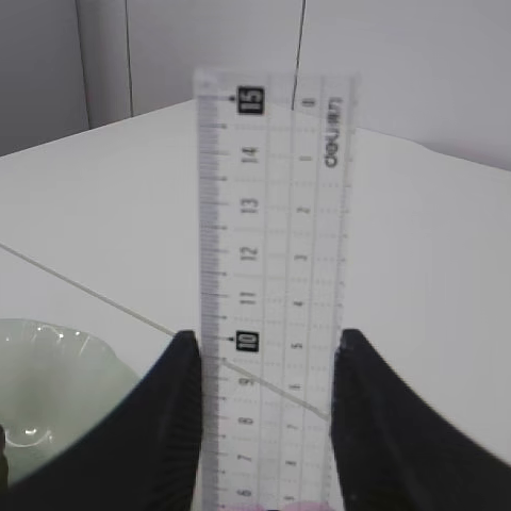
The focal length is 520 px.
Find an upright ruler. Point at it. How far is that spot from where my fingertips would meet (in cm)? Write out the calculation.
Where the fingertips would meet: pixel (265, 345), depth ≈ 12.1 cm
Upright ruler: pixel (273, 266), depth ≈ 10.4 cm
Ahead = object depth - fingertip depth = 10.4 - 12.1 = -1.7 cm
Right of the fingertips ≈ 0.2 cm
Down from the fingertips ≈ -1.9 cm
Straight-line distance = √(ahead² + right² + down²) = √((-1.7)² + 0.2² + (-1.9)²) = 2.6 cm
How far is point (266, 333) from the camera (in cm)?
10.9
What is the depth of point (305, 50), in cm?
90.6
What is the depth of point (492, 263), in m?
0.535
